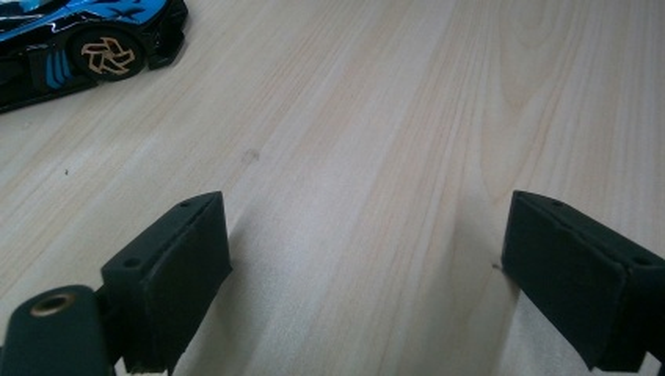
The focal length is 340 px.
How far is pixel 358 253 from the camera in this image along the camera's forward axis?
0.337 ft

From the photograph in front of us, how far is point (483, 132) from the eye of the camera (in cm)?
12.5

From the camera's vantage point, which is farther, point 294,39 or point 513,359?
point 294,39

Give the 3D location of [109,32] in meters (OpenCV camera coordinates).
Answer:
(-0.079, -0.055, 0.119)

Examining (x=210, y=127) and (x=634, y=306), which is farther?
(x=210, y=127)

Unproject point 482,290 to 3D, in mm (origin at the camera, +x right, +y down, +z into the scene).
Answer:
(43, 30, 98)

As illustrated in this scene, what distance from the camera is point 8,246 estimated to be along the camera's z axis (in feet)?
0.34

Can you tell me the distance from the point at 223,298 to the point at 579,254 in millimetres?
87

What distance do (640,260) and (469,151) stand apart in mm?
67

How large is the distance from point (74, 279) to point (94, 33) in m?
0.08

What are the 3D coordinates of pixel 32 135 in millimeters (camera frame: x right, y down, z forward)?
(-108, -19, 122)

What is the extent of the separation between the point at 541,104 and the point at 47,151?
7.20 inches

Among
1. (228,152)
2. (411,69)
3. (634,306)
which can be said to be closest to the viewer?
(634,306)

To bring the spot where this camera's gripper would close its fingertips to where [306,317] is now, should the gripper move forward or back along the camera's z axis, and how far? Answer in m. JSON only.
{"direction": "back", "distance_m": 0.020}

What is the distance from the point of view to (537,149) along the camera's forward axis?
0.397ft

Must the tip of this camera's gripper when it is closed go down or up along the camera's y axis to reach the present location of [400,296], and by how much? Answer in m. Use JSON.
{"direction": "down", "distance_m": 0.024}

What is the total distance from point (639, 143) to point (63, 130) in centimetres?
21.0

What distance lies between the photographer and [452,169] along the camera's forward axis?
4.60 inches

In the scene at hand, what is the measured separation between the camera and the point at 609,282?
2.37 inches

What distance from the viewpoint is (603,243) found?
2.49 inches

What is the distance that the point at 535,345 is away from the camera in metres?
0.09

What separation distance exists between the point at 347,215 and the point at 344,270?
18 millimetres

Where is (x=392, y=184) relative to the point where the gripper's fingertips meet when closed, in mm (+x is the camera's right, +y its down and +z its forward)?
(10, -9, 0)

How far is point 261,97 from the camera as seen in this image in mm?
131

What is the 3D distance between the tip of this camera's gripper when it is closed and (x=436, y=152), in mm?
34

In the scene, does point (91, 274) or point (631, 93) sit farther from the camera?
point (631, 93)

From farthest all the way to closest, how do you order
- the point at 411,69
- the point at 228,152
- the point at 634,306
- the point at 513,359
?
the point at 411,69 → the point at 228,152 → the point at 513,359 → the point at 634,306
